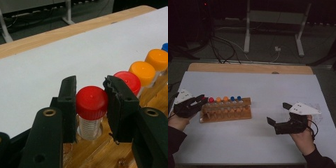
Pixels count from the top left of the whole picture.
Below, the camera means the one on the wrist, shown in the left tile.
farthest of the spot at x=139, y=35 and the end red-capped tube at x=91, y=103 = the spot at x=139, y=35
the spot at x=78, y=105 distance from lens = 9.2cm
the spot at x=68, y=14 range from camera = 175.2cm
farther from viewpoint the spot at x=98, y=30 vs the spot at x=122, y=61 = the spot at x=98, y=30
